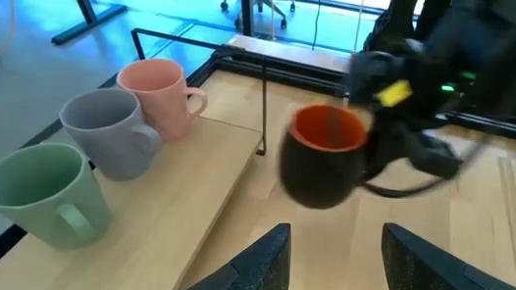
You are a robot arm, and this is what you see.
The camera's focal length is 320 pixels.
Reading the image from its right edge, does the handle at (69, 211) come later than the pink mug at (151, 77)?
yes

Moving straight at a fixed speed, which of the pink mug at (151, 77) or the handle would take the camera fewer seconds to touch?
the handle

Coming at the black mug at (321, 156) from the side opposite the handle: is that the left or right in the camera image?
right

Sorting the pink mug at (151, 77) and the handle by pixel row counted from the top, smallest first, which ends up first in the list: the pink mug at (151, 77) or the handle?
the pink mug

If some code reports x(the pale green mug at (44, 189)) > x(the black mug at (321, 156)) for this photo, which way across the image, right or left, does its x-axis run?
left

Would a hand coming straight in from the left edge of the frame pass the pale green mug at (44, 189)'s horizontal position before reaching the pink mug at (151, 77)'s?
yes

